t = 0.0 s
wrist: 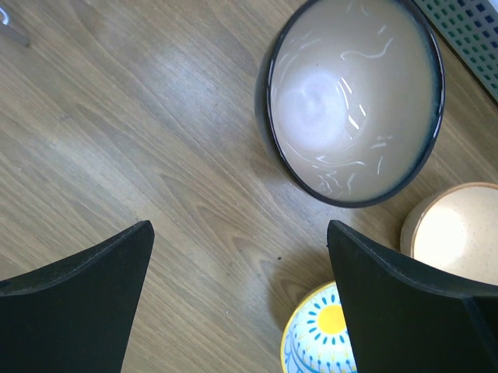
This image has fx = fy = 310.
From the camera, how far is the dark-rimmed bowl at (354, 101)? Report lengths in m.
The dark-rimmed bowl at (354, 101) sits about 0.205 metres away.
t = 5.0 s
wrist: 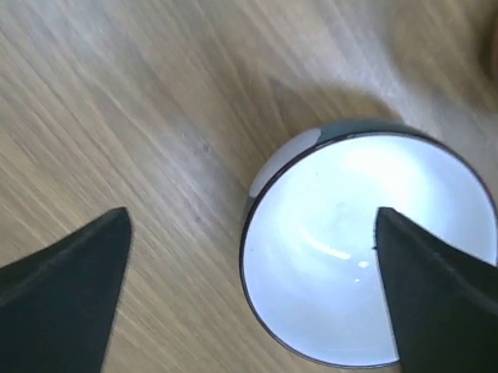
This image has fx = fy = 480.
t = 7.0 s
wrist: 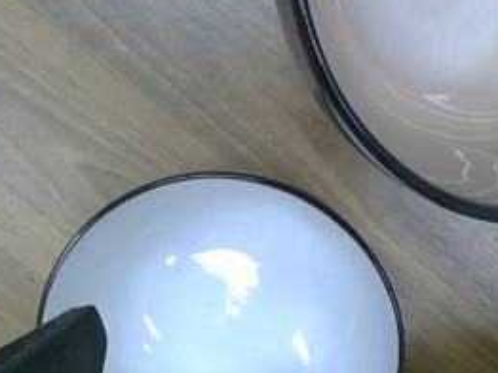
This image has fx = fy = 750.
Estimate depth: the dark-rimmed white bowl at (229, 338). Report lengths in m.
Roughly 0.293 metres from the viewpoint.
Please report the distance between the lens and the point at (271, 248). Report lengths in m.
The camera is 0.282 metres from the point at (271, 248).
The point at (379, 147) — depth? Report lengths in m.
Maybe 0.156 metres.
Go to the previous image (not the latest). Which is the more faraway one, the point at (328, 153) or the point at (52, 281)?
The point at (328, 153) sits farther back.
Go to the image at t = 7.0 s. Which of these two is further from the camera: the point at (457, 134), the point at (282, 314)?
The point at (282, 314) sits farther back.
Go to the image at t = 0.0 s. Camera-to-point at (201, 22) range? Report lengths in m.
About 0.277 metres.
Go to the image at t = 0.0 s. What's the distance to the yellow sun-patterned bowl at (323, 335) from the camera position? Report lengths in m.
Depth: 0.302 metres.
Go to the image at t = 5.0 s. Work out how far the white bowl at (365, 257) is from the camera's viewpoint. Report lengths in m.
It's roughly 0.265 metres from the lens.
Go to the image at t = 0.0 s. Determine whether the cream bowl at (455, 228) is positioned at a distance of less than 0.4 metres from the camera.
yep
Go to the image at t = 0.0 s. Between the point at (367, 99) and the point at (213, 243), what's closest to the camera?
The point at (367, 99), it seems.
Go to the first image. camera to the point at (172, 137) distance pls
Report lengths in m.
Close to 0.284 metres.
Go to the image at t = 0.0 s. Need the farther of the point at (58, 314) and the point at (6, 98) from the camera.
The point at (6, 98) is the farther one.
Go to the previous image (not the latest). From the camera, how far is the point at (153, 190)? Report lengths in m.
Roughly 0.257 metres from the viewpoint.
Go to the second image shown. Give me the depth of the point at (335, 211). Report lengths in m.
0.263 metres from the camera.
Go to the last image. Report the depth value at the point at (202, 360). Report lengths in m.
Depth: 0.290 metres.
